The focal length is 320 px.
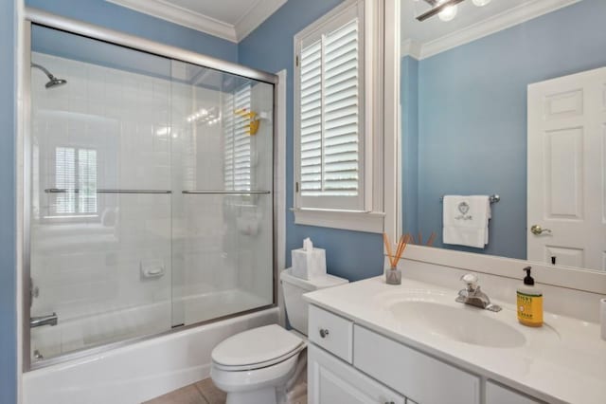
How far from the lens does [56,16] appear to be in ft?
5.12

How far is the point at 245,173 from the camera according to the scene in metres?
2.43

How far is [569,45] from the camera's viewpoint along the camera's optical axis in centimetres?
100

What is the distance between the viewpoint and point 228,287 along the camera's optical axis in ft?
7.98

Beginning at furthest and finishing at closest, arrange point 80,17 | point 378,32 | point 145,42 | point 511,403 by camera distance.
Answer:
point 80,17 → point 145,42 → point 378,32 → point 511,403

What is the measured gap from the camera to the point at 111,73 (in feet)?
7.09

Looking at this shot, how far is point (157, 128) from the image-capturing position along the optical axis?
236 cm

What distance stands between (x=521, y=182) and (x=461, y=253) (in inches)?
13.4

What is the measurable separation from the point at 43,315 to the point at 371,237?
1.86 meters

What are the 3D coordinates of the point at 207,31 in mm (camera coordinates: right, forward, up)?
(-821, 2730, 1467)

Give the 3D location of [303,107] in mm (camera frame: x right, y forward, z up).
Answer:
(3, 2021, 602)

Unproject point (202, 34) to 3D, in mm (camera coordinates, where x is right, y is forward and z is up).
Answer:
(-867, 2719, 1437)

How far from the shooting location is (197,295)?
2.30 meters

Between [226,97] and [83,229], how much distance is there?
4.37 feet

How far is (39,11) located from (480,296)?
2276mm

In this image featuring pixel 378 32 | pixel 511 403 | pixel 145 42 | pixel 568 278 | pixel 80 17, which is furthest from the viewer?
pixel 80 17

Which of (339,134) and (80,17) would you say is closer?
(339,134)

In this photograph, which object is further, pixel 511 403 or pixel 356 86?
pixel 356 86

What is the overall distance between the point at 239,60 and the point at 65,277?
2192 mm

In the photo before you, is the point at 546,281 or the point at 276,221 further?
the point at 276,221

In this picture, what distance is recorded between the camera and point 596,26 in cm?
96

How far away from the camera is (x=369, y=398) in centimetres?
96

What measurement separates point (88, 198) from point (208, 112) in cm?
102
